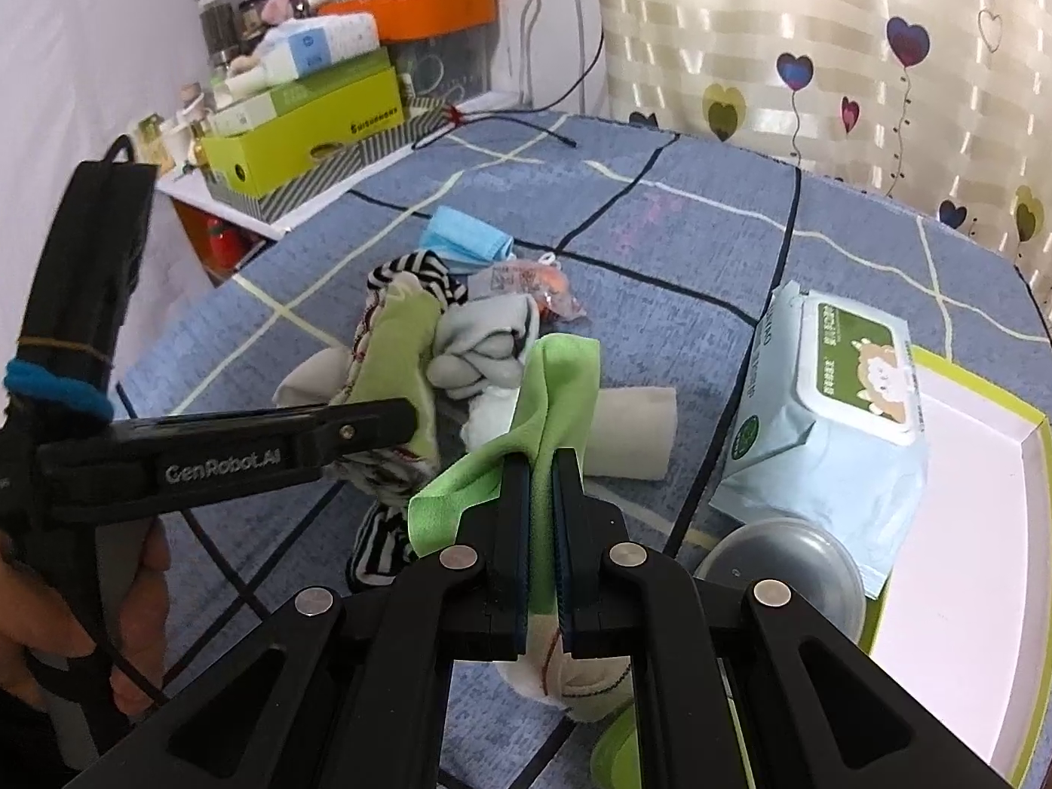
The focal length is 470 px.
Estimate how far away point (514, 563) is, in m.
0.078
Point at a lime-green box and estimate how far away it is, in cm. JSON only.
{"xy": [268, 156], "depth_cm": 47.4}
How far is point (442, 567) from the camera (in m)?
0.075
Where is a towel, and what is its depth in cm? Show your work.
Location: (482, 339)
Edges: (474, 301), (490, 384)
Size in pixels = √((490 − 474)² + (384 − 301)²) = 85 px
Real size ≈ 4.4 cm
Distance = focal length × real size ÷ size in pixels = 470 × 4.4 ÷ 85 = 24.3 cm
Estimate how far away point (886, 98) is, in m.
0.406
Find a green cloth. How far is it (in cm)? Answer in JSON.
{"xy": [557, 397], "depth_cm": 13.4}
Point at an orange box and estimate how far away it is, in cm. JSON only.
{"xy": [444, 9], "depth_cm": 54.2}
